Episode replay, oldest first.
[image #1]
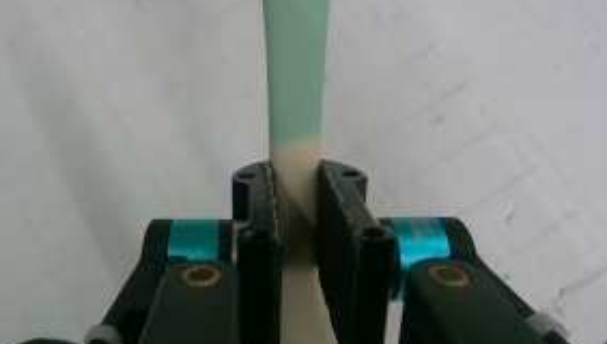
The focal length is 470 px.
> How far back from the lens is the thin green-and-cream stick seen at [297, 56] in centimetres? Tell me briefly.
Roughly 9.7 centimeters.
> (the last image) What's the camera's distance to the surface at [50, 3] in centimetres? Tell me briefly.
I'd say 19.1 centimeters.
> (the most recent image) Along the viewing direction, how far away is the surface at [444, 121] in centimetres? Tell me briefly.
Roughly 18.2 centimeters.
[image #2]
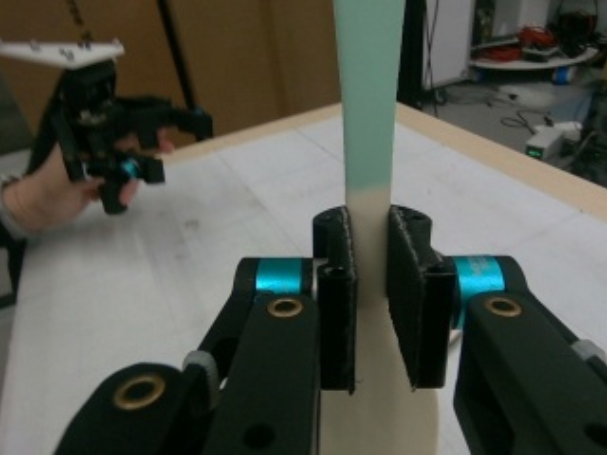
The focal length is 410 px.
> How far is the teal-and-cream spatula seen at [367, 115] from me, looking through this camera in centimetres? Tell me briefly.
About 9.3 centimeters.
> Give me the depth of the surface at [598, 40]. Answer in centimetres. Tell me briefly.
248.9 centimeters from the camera.
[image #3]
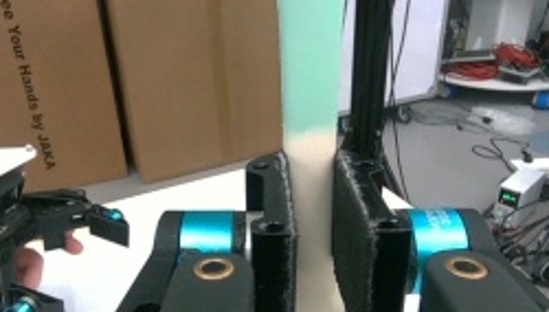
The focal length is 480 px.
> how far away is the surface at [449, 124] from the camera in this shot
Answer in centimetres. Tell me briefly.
Somewhere near 243.3 centimeters.
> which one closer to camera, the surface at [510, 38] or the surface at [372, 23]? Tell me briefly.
That would be the surface at [372, 23].
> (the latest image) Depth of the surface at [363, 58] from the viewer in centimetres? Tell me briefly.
Approximately 117.6 centimeters.
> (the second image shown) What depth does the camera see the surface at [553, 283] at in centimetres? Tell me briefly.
About 31.4 centimeters.
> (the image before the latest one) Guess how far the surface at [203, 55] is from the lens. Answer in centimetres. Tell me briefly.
174.1 centimeters from the camera.
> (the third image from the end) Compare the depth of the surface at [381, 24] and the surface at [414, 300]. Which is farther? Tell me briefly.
The surface at [381, 24] is the farther one.
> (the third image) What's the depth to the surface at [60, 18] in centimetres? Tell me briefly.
Roughly 167.9 centimeters.
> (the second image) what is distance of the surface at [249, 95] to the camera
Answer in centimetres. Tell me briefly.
190.6 centimeters.
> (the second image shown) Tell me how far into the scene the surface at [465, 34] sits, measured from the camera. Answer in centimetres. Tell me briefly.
The camera is 236.6 centimeters from the surface at [465, 34].
